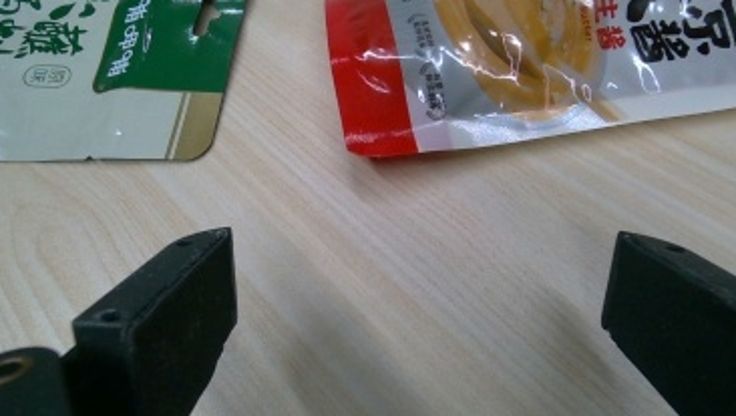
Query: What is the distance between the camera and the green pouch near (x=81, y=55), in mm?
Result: ~164 mm
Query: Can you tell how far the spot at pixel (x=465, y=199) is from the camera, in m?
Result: ~0.128 m
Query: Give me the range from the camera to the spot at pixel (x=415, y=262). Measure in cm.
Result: ~12.1 cm
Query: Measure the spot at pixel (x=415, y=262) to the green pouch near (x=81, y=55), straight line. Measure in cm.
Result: ~14.6 cm
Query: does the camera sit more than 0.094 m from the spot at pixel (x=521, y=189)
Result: yes
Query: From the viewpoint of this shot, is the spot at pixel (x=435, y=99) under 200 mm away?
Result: yes
